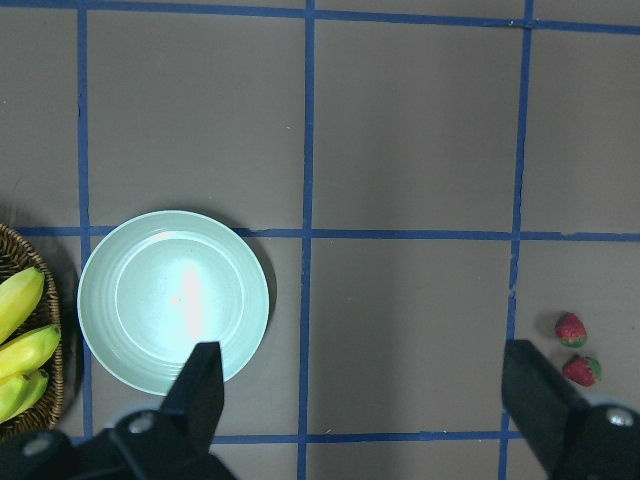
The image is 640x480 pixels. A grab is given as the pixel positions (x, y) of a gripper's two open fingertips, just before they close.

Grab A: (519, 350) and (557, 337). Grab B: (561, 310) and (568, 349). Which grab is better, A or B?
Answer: B

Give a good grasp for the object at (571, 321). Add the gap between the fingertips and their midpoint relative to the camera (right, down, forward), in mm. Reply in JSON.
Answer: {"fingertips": [[545, 334], [584, 324]], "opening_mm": 48, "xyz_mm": [272, 105, 535]}

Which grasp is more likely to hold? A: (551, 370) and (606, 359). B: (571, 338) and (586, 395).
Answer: A

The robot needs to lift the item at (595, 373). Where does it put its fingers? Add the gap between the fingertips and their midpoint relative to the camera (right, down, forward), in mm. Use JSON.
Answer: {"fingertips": [[568, 385], [591, 347]], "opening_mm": 51, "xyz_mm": [291, 148, 539]}

